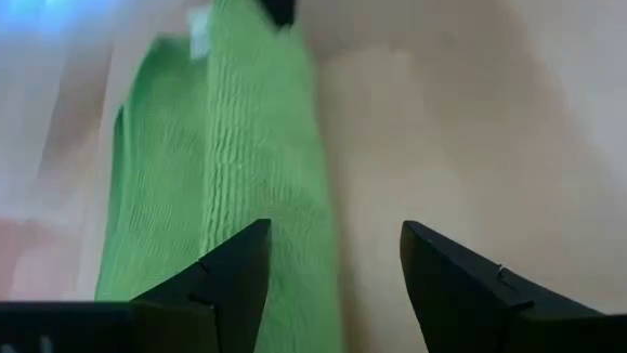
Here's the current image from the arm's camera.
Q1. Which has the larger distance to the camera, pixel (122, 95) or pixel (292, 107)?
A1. Pixel (122, 95) is the more distant one.

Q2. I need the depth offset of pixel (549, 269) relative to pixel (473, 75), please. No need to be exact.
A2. Close to -4 cm.

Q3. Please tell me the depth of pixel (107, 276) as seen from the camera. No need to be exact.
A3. Close to 16 cm.

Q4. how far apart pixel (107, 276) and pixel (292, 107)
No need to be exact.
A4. I'd say 12 cm.

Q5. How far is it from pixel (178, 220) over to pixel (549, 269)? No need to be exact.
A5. 15 cm or so.

